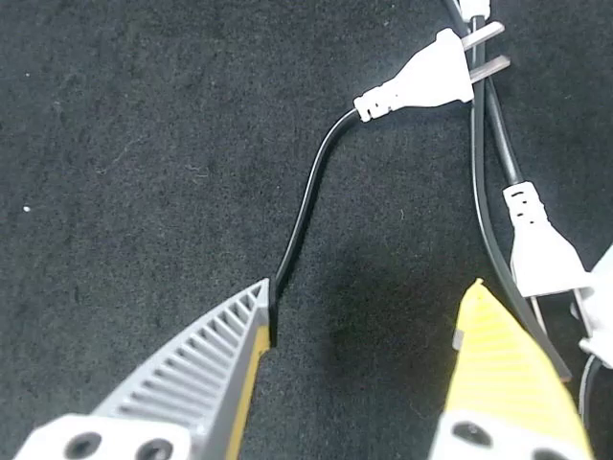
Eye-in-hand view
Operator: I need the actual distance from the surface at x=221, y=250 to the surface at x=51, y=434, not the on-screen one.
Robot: 3.7 inches
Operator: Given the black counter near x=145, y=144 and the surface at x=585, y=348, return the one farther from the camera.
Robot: the black counter near x=145, y=144
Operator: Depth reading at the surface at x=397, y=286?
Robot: 6.1 inches
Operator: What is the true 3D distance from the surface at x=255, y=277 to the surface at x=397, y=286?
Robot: 2.0 inches
